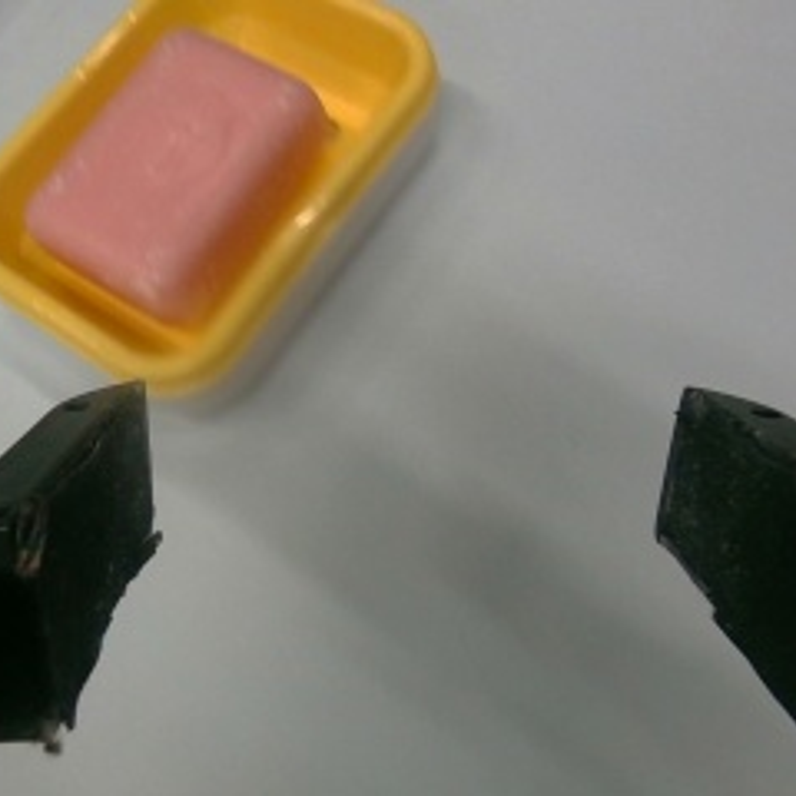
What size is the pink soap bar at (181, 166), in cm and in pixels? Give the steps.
Actual span ~ 7.4 cm
Endpoints: (101, 283), (253, 62)
Span in the image = sqrt((253 - 101)**2 + (283 - 62)**2) = 268 px
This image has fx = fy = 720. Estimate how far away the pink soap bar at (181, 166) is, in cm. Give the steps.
Distance = focal length * actual span / span in the image = 720 * 7.4 / 268 = 19.9 cm
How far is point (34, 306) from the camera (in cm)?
18.7
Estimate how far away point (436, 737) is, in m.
0.180
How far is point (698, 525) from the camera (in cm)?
9.1
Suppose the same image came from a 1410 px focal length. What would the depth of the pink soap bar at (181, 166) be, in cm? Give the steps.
Distance = focal length * actual span / span in the image = 1410 * 7.4 / 268 = 38.9 cm
